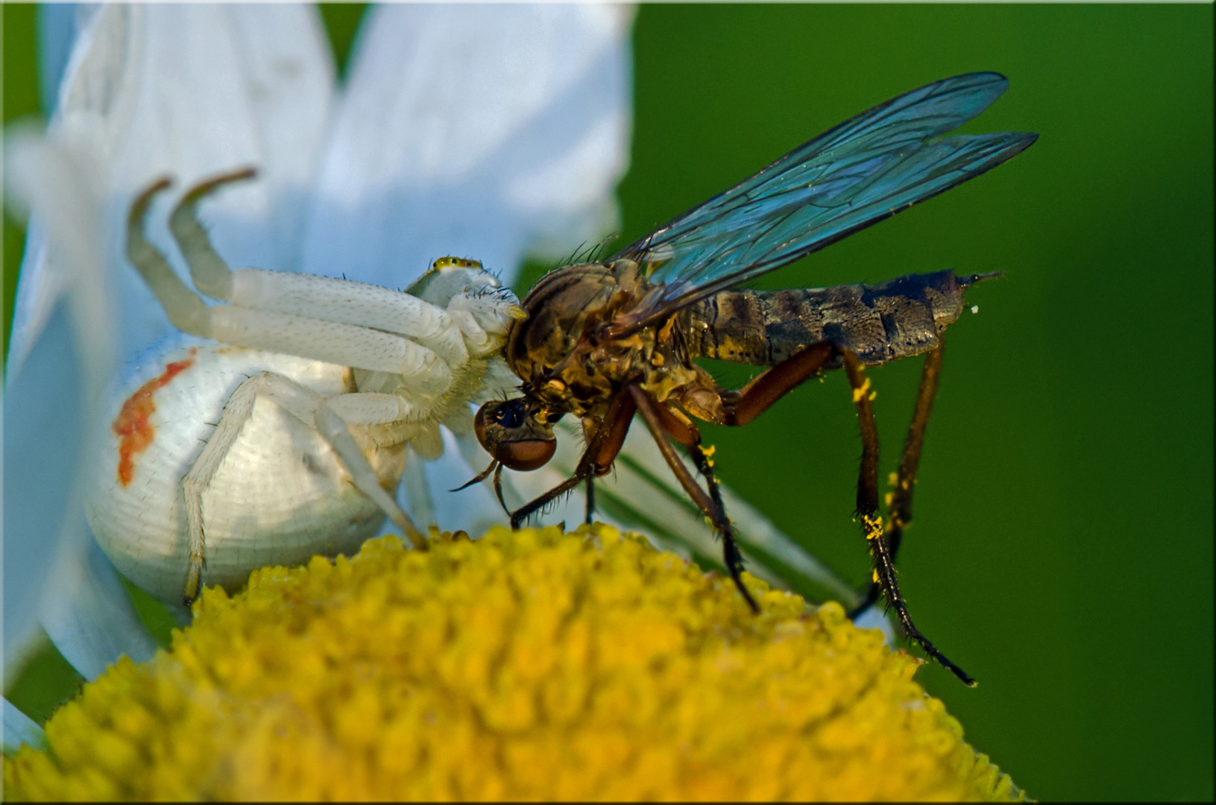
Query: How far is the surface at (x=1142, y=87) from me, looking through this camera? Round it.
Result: Around 2 in.
